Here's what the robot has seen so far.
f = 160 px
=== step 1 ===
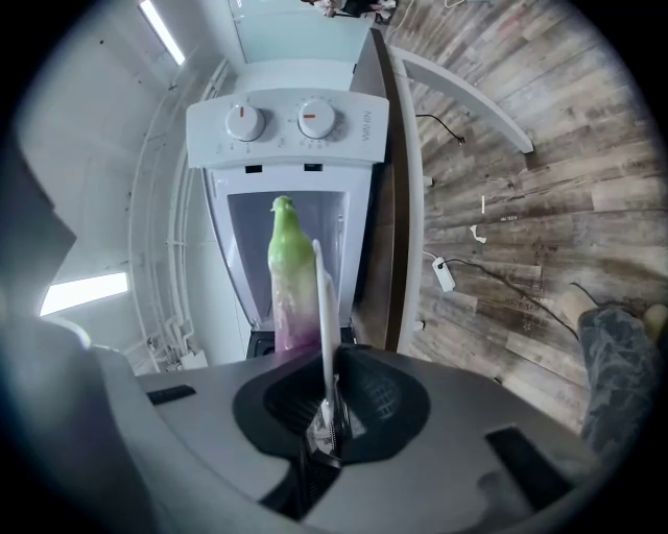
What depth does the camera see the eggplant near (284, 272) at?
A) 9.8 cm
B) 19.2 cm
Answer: A
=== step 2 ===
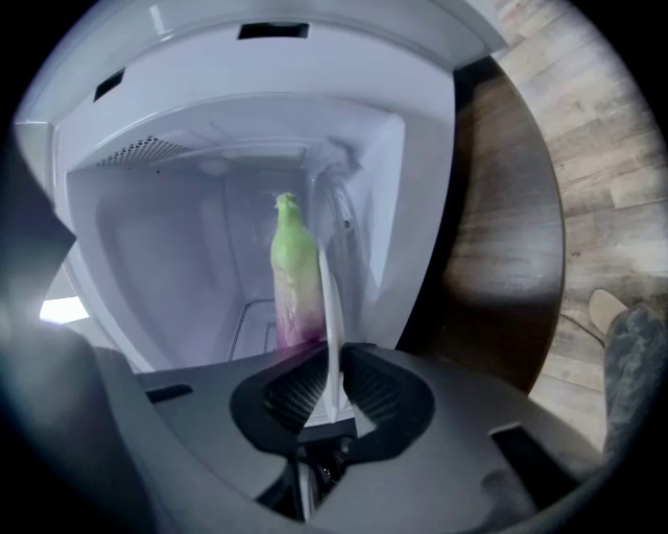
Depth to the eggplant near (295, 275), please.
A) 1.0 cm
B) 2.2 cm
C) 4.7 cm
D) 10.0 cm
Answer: D
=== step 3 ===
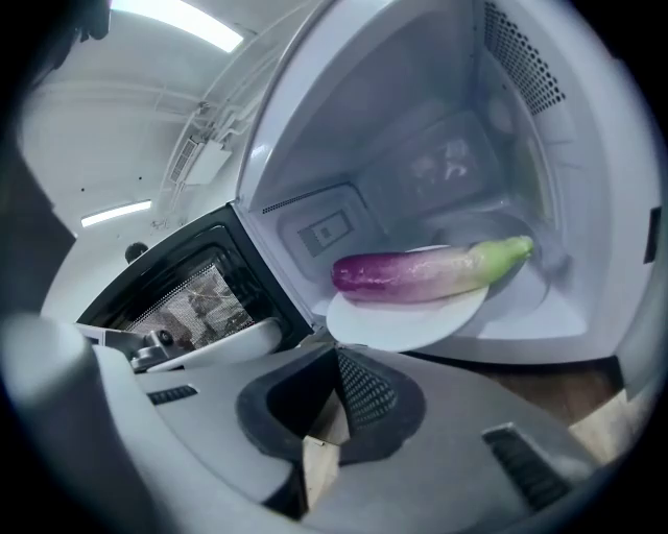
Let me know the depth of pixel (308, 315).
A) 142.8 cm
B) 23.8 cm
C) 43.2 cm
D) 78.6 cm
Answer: B
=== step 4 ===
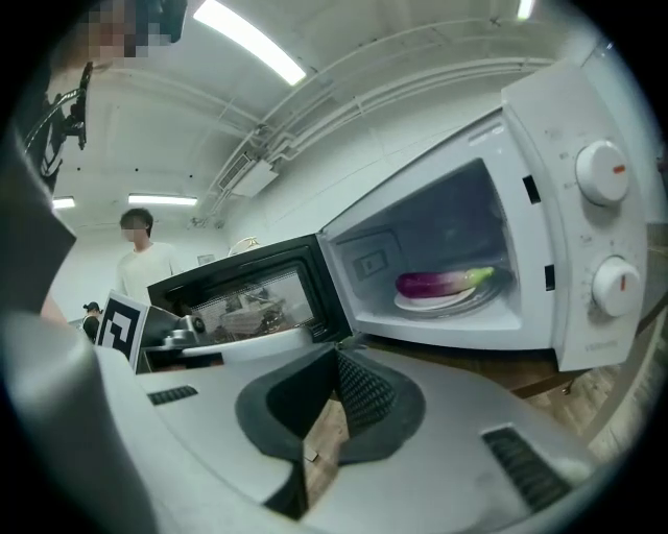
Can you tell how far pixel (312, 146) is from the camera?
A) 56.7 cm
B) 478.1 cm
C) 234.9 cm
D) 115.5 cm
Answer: C
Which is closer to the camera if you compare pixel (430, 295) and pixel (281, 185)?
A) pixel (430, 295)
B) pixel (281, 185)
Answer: A
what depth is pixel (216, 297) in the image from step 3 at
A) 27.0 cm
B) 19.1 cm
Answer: B
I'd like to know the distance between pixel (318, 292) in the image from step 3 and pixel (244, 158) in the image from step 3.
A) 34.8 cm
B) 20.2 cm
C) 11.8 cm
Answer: B
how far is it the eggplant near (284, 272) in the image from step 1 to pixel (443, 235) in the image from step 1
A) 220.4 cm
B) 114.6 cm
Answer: B
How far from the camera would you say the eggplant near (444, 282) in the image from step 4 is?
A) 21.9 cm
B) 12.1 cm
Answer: A
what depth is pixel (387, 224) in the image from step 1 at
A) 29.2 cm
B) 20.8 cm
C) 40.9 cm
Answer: B
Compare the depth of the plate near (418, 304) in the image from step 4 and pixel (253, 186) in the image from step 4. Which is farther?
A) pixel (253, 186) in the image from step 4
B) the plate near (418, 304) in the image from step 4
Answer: A
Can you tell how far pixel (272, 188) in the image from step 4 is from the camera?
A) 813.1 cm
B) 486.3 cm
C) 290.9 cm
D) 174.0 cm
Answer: C
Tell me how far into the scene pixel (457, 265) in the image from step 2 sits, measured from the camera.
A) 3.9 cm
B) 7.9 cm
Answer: B
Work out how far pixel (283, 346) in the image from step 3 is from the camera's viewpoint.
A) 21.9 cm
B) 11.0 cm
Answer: A
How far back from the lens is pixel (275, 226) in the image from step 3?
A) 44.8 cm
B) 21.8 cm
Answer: B
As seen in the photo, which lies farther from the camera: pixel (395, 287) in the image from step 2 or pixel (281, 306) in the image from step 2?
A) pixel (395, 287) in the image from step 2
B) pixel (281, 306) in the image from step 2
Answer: B
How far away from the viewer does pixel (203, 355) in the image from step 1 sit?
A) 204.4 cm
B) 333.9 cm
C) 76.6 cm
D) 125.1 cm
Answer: A
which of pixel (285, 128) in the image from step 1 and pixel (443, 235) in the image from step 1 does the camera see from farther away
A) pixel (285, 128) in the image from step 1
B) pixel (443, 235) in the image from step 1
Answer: B
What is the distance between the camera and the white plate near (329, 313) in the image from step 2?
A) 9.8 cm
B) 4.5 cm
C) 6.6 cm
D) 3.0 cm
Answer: A
